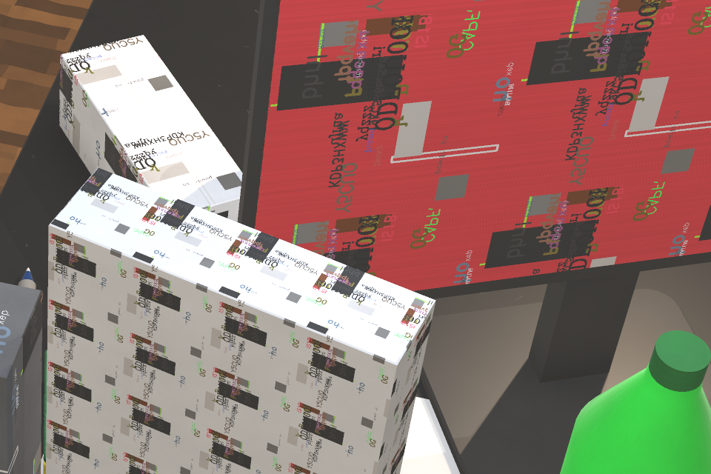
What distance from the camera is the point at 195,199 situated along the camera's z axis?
1.423m

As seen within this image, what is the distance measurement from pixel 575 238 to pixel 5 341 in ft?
1.296

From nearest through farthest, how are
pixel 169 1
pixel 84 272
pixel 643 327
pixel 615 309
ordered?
pixel 84 272
pixel 615 309
pixel 643 327
pixel 169 1

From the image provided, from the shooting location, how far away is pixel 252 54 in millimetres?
1672

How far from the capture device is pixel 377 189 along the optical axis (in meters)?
1.214

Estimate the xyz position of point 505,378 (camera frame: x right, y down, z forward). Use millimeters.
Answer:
(109, 103, 1417)

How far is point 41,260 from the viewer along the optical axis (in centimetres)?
146.4

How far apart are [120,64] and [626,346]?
0.449 meters

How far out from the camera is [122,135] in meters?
1.465

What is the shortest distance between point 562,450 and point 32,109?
174.5cm

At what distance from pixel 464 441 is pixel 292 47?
37.7 centimetres

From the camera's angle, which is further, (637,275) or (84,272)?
(637,275)

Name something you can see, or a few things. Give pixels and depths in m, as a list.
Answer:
- box (144, 126): 1.475 m

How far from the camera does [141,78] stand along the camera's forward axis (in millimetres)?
1516

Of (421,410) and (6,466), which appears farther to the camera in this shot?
(421,410)

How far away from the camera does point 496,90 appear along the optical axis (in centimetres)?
118.3

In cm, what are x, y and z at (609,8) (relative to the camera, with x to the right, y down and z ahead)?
(15.2, -13.7, 116.3)

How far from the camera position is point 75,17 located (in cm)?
313.5
